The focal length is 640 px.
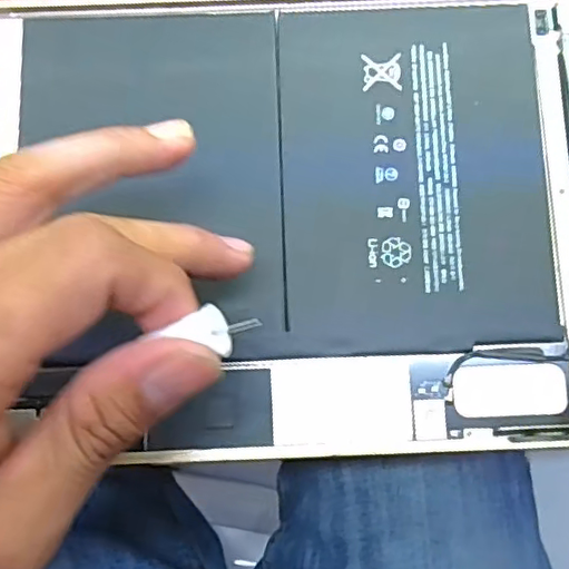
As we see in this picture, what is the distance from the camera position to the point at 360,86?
0.233 m

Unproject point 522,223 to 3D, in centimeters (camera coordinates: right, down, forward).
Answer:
(8.3, -2.1, 22.3)

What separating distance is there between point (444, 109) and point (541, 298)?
0.075m

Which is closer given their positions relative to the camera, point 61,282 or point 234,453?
point 61,282

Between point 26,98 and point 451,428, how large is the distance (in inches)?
7.43

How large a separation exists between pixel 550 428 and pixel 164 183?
0.153 metres

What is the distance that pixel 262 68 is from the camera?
0.236m

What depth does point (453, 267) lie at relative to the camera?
22.0 centimetres

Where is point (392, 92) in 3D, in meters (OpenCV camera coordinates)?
(0.039, -0.069, 0.232)

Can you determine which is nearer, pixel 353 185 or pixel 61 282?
pixel 61 282

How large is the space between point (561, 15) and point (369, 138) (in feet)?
0.280

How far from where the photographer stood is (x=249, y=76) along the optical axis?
235 millimetres

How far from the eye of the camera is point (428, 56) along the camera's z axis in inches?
9.26

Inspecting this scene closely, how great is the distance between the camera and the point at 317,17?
0.238 m

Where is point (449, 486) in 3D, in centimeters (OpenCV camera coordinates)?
(8.6, 10.5, 33.0)

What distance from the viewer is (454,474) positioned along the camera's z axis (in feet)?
1.087

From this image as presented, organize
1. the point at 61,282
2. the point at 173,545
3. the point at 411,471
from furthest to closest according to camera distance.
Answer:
the point at 173,545
the point at 411,471
the point at 61,282

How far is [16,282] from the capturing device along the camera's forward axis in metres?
0.129

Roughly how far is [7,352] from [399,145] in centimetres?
15.4

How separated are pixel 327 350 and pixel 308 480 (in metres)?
0.176

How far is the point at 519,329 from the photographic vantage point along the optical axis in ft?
0.709

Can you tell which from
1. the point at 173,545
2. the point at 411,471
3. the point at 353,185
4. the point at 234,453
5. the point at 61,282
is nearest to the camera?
the point at 61,282

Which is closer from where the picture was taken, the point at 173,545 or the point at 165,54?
the point at 165,54
